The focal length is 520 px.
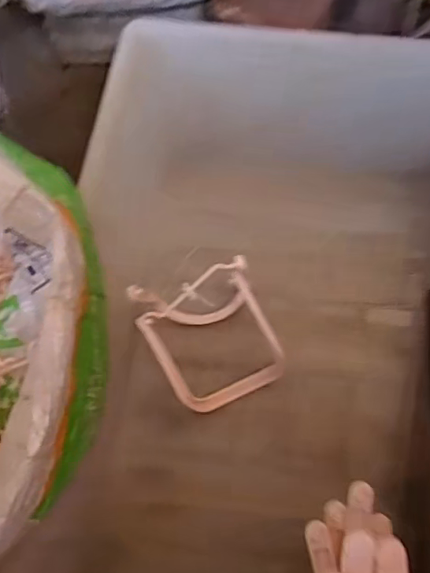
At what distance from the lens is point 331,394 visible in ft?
2.763

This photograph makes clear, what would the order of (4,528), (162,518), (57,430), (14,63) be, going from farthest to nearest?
(14,63) → (162,518) → (57,430) → (4,528)

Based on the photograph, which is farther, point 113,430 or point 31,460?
point 113,430

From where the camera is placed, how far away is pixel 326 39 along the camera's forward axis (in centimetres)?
86.1

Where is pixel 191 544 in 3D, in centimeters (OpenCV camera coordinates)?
(-4.0, 43.1, 81.4)

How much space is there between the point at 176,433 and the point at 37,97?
2.600ft

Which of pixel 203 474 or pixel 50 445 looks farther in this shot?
pixel 203 474

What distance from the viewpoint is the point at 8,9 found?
1186 mm

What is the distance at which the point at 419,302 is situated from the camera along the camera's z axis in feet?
2.774

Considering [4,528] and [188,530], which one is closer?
[4,528]

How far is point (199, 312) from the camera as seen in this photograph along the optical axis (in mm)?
882

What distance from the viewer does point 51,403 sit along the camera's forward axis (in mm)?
488

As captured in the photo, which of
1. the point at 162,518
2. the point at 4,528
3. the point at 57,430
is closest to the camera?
the point at 4,528

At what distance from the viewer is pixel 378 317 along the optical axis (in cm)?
85.5

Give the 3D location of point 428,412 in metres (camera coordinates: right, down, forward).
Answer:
(0.324, 0.190, 0.731)

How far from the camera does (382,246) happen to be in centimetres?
92.4

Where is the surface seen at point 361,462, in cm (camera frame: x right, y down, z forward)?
(23.8, 28.6, 78.3)

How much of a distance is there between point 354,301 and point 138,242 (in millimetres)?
380

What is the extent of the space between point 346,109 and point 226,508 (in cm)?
69.0

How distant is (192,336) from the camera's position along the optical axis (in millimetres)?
906

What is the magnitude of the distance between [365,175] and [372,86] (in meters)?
0.136

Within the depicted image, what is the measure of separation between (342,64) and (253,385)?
20.44 inches

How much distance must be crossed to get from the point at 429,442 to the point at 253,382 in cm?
28.1
